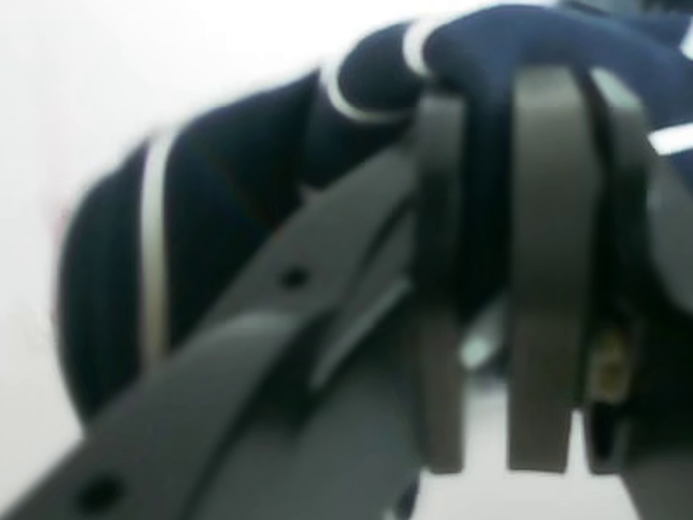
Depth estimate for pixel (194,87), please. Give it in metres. roughly 0.368 metres
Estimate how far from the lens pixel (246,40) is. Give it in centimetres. roughly 36.7 centimetres
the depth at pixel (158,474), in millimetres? roughly 68 millimetres
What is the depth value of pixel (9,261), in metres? roughly 0.372 metres
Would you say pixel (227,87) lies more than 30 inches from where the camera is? no
